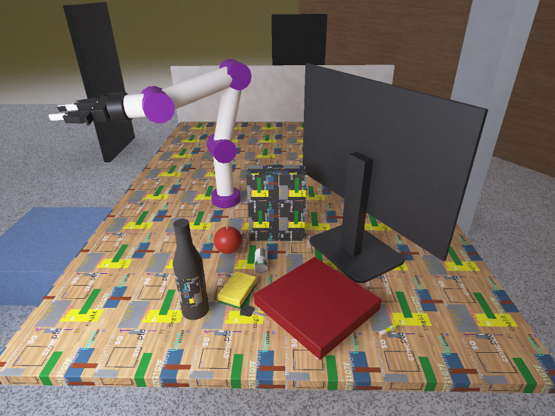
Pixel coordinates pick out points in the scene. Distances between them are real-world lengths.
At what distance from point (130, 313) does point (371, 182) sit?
623mm

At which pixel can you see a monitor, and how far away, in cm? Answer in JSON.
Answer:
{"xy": [386, 165], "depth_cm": 82.3}

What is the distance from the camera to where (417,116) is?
71.8cm

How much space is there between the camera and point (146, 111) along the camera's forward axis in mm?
883

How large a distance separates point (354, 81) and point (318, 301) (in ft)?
1.617

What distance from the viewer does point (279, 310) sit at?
0.790 meters

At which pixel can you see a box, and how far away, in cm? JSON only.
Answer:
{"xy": [276, 202], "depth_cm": 99.6}

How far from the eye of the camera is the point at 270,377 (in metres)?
0.692

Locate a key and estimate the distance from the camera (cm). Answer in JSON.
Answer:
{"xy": [250, 311], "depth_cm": 82.8}

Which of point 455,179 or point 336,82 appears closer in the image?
point 455,179

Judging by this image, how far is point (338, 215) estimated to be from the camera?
1173mm

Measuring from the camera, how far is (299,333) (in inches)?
29.36

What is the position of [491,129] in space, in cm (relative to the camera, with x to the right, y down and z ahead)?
(117.1, -43.1, 205.2)

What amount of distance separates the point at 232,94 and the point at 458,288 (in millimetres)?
780

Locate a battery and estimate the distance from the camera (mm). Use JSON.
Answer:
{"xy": [261, 261], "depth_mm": 933}

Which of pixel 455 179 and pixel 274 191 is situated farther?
pixel 274 191

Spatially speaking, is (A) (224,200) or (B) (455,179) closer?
(B) (455,179)

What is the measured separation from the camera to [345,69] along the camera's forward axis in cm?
184.7

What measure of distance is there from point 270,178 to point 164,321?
0.419m

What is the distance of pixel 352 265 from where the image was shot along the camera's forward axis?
949 mm

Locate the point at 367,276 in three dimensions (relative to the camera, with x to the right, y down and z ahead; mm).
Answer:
(219, 167, 915)
